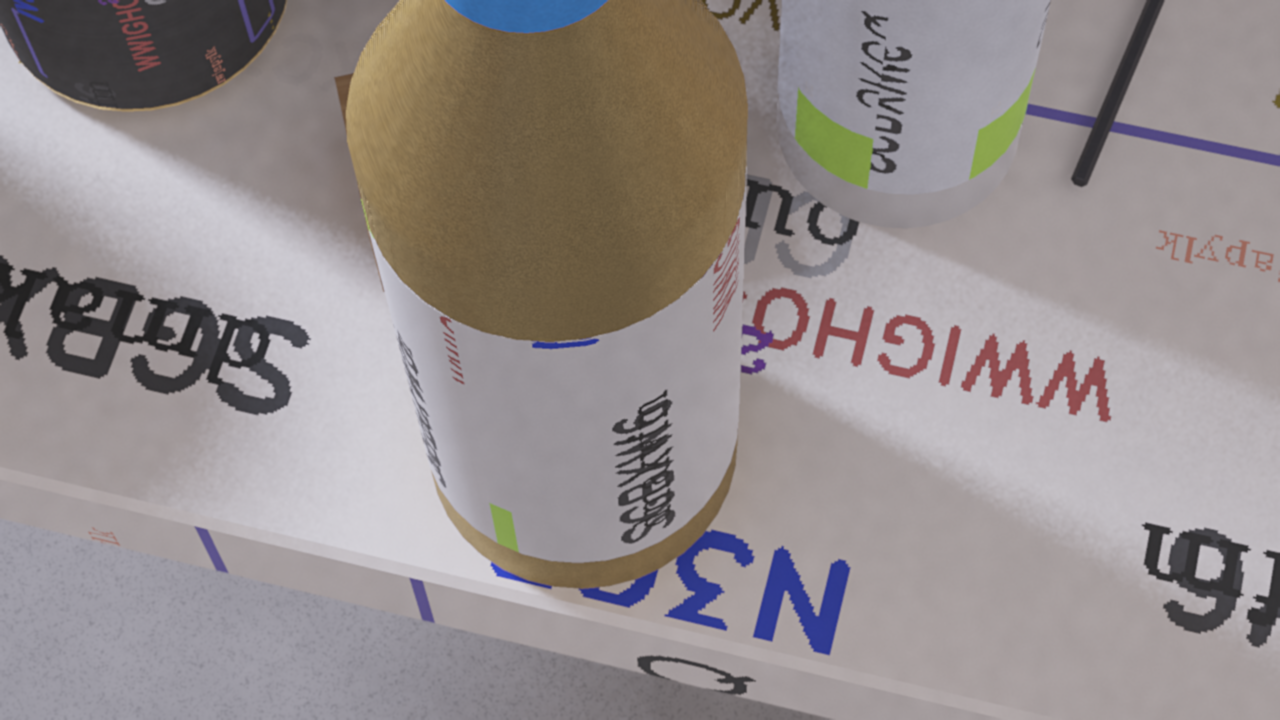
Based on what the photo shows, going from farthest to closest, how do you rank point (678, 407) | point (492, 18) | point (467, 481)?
point (467, 481)
point (678, 407)
point (492, 18)

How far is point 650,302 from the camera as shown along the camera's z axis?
0.390 metres

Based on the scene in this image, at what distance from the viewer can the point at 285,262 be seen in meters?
0.530

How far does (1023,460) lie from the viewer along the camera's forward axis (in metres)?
0.506

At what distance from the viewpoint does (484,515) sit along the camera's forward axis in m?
0.474

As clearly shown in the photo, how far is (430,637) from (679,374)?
1041 millimetres

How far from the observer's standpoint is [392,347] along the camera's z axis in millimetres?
520

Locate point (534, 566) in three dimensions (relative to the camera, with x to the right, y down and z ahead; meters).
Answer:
(-0.021, 0.041, 0.488)

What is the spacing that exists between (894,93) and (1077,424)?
0.269ft

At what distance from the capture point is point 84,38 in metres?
0.516

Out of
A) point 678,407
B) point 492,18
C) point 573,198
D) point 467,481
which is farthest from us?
point 467,481

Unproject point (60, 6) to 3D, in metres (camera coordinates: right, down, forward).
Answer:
(-0.120, -0.073, 0.506)

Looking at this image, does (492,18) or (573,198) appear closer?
(492,18)

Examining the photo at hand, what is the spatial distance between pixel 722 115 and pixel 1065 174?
174 mm

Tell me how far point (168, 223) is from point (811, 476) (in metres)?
0.151

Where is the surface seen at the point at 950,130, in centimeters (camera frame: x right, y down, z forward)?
(6.3, -4.6, 49.4)

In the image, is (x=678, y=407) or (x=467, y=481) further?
(x=467, y=481)

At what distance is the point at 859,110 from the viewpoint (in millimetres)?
491

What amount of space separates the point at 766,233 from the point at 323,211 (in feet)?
0.317

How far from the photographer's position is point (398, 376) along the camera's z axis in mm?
517

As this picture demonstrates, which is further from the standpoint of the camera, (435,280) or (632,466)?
(632,466)

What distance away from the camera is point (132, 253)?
0.531 meters

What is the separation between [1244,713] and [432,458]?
16.7 centimetres
